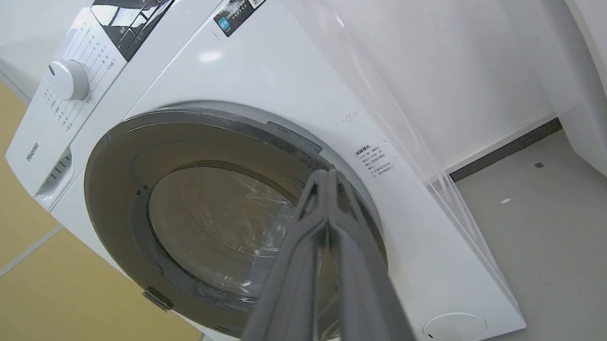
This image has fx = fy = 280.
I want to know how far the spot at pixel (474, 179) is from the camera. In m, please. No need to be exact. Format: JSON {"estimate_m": 0.85}
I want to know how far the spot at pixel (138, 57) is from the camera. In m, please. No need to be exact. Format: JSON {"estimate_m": 0.36}
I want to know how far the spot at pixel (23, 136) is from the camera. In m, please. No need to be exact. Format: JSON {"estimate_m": 0.49}
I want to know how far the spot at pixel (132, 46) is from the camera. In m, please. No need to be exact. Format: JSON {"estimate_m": 0.35}
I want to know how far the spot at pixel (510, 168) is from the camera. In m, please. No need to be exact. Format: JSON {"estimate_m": 0.77}
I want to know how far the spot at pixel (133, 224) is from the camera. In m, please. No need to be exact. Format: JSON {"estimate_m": 0.49}
